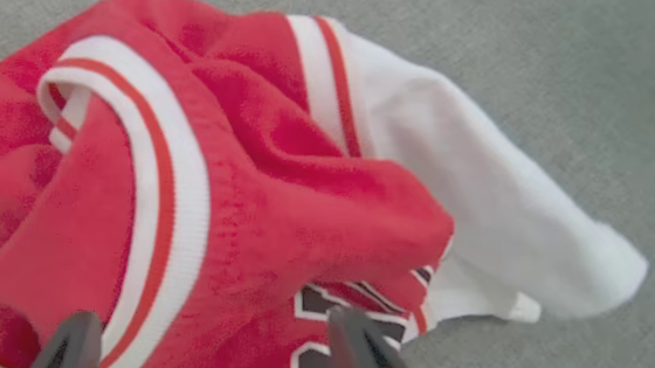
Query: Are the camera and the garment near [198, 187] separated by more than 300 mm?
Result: no
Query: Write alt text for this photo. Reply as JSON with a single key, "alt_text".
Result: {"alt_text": "A crumpled red and white garment with striped trim on a grey surface, with dark gripper tips at the bottom edge."}
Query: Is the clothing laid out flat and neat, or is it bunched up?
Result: It is bunched up and crumpled.
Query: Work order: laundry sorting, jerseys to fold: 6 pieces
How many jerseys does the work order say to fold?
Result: 6 pieces
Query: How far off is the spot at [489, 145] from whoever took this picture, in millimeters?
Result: approx. 171 mm
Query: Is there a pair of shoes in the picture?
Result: No, no shoes are visible.
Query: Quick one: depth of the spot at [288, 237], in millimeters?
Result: approx. 132 mm
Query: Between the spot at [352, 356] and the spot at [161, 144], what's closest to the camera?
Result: the spot at [352, 356]
